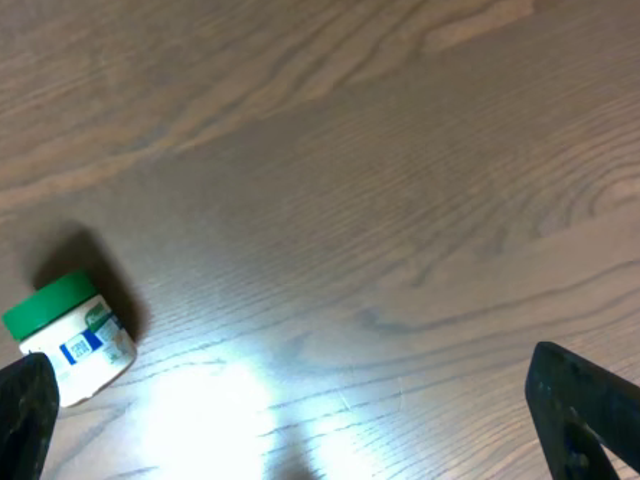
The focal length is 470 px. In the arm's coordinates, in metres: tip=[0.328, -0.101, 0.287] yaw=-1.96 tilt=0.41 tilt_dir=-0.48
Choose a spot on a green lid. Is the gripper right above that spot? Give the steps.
Green lid: at (29, 316)
Spot straight below the gripper: (270, 252)
Error right in the image ~ -0.169 m
Error up in the image ~ -0.039 m
Image right, in the arm's axes = (cos(yaw), sin(yaw)) = (cos(-1.96), sin(-1.96)) = (-0.379, -0.925)
Image up, in the arm's axes = (-sin(yaw), cos(yaw)) = (0.925, -0.379)
Move = error right * image right + error up * image up = -0.169 * (-0.379, -0.925) + (-0.039) * (0.925, -0.379) = (0.028, 0.171) m
New position = tip + move = (0.328, -0.101) + (0.028, 0.171) = (0.356, 0.070) m
Length of the move = sqrt(0.028**2 + 0.171**2) = 0.173 m
Lined up (within 0.02 m)? 0.173 >= 0.02, so no
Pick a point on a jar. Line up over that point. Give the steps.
Jar: at (64, 326)
Spot straight below the gripper: (270, 252)
Error right in the image ~ -0.143 m
Error up in the image ~ -0.045 m
Image right, in the arm's axes = (cos(yaw), sin(yaw)) = (cos(-1.96), sin(-1.96)) = (-0.379, -0.925)
Image up, in the arm's axes = (-sin(yaw), cos(yaw)) = (0.925, -0.379)
Move = error right * image right + error up * image up = -0.143 * (-0.379, -0.925) + (-0.045) * (0.925, -0.379) = (0.013, 0.149) m
New position = tip + move = (0.328, -0.101) + (0.013, 0.149) = (0.341, 0.048) m
Length of the move = sqrt(0.013**2 + 0.149**2) = 0.150 m
Lined up to begin with (within 0.02 m)? 0.150 >= 0.02, so no
